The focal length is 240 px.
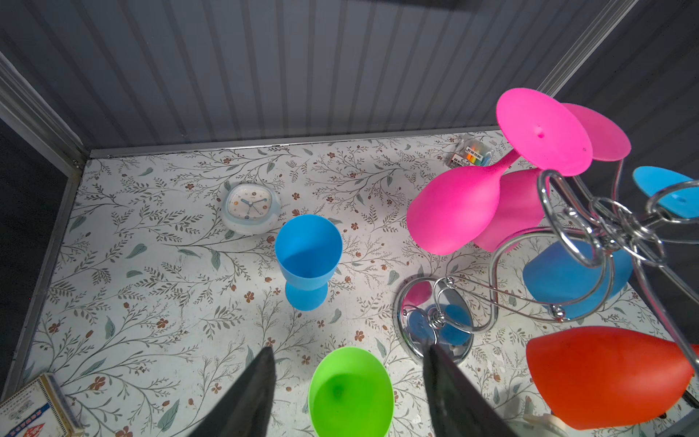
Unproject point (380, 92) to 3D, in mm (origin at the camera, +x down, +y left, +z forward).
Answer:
(-293, -76, 608)

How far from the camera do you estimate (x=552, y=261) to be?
310 millimetres

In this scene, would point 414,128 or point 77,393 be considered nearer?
point 77,393

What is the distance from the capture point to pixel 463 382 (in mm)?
73

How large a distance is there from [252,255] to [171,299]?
0.136 m

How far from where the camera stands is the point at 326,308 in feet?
1.416

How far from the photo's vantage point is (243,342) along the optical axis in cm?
38.5

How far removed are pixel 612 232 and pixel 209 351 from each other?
0.484 meters

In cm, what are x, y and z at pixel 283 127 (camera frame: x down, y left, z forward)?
(-21.5, 16.7, 61.9)

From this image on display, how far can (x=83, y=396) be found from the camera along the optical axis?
12.76 inches

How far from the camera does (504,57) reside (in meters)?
0.621

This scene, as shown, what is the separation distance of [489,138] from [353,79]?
0.468m

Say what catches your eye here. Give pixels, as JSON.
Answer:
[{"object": "green glass", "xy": [349, 394]}]

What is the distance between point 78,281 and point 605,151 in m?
0.697

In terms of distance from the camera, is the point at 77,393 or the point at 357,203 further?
the point at 357,203

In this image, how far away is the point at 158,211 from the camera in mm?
467

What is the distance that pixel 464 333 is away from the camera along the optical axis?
1.413 ft

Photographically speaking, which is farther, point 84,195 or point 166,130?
point 166,130
